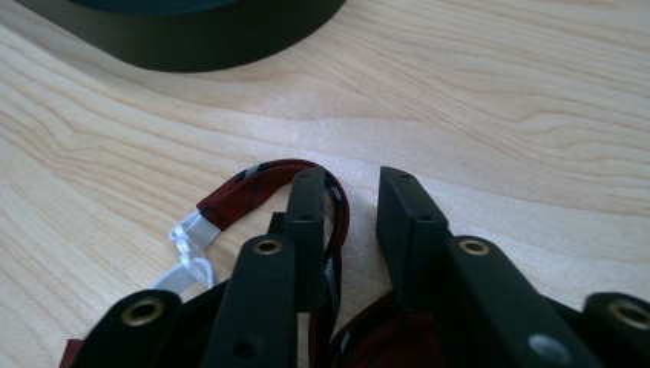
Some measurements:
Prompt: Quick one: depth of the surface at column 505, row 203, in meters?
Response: Looks like 0.114 meters.

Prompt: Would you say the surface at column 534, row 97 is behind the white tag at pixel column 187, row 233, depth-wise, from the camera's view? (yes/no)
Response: Yes.

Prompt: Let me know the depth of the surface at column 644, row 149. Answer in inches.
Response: Maybe 4.7 inches.

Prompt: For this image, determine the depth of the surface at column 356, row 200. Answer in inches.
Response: 4.5 inches or so.

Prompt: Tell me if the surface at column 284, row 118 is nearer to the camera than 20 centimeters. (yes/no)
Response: Yes.

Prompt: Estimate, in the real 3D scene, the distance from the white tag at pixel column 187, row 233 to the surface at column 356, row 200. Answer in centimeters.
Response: It comes to 5.7 centimeters.

